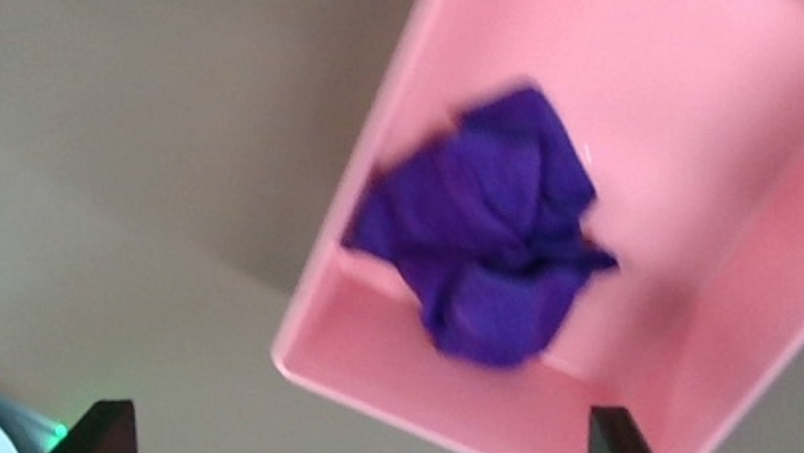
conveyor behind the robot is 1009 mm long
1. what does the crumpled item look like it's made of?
It looks like soft fabric.
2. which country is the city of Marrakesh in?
Morocco
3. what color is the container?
The container is pink.
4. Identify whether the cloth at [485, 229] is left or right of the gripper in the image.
Right.
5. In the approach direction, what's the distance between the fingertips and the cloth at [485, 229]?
308 millimeters.
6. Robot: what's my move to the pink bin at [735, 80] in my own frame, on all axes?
Right: 193 millimeters, up: 63 millimeters and forward: 283 millimeters.
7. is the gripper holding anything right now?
No, it doesn't appear to be holding or touching anything.
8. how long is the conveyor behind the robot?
1009 mm
